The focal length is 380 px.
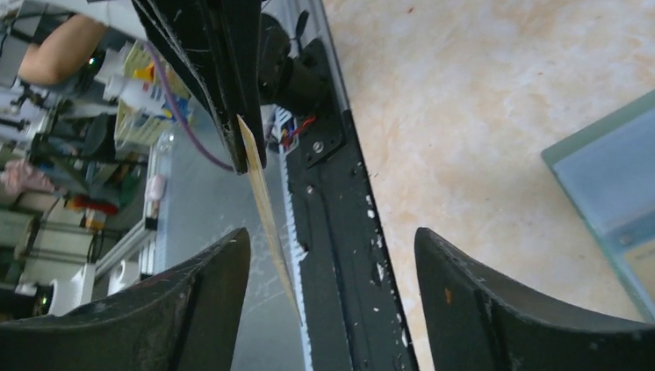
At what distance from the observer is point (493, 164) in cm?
31.7

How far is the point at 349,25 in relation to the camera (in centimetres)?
52.1

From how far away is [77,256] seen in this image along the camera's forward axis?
3.432 metres

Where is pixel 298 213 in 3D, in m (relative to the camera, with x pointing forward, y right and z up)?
(0.473, -0.035, -0.034)

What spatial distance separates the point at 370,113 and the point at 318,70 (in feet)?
0.417

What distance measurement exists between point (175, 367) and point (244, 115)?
3.66 inches

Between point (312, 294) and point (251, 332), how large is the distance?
0.380 ft

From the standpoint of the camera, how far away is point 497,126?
1.059ft

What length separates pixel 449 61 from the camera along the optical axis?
0.380 metres

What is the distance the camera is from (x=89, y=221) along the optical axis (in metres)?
3.689

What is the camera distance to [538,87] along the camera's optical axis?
0.306 meters

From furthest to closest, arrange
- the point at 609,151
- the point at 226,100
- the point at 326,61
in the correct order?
the point at 326,61
the point at 609,151
the point at 226,100

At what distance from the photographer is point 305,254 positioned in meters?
0.446

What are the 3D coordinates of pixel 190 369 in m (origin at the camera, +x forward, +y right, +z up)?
(0.089, -0.032, -0.043)

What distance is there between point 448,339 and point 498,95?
28.3cm

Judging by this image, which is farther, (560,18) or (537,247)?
(560,18)

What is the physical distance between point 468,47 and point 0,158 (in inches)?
140.30

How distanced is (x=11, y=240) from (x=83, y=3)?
3764mm

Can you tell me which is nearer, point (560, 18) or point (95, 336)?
point (95, 336)

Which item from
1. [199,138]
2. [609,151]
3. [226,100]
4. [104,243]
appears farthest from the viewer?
[104,243]

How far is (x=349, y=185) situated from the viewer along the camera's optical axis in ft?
1.414

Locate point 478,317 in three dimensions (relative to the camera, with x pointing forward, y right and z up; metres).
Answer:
(0.081, 0.033, -0.029)

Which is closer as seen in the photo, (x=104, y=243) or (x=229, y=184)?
(x=229, y=184)
